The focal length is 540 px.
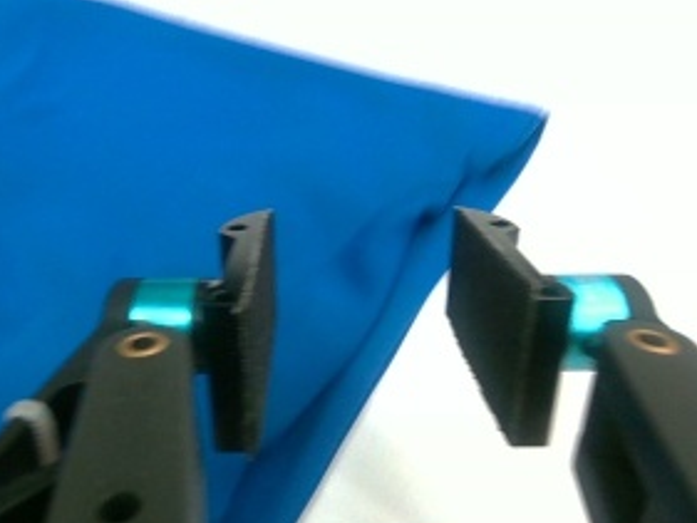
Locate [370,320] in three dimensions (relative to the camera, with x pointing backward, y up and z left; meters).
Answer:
(-0.173, -0.019, -0.007)

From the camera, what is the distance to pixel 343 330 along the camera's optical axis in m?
0.17

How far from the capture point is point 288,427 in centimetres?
15.6

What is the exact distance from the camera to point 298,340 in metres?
0.17

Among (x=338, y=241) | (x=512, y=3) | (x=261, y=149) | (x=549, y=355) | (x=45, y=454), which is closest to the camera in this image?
(x=45, y=454)

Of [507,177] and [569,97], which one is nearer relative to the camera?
[507,177]

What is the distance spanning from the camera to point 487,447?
0.475ft

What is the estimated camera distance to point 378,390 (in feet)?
0.51

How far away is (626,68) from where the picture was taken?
0.23 metres

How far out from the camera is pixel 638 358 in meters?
0.07

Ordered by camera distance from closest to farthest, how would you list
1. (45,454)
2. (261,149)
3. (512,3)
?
(45,454) < (261,149) < (512,3)

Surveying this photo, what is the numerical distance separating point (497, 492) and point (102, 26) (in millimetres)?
287

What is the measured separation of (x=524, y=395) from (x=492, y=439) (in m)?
0.07

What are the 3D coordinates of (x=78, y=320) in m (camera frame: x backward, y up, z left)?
(-0.180, -0.021, 0.094)

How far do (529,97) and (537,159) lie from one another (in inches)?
1.44

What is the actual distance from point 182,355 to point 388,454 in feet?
0.30

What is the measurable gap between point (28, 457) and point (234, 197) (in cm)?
15.4

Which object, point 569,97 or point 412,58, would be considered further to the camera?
point 412,58

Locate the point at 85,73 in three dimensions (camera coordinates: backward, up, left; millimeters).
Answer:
(-260, 95, 132)

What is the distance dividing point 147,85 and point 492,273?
0.22 metres

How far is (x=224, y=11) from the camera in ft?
0.95

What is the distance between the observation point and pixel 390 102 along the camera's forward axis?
0.740ft

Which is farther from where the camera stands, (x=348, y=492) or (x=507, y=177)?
(x=507, y=177)
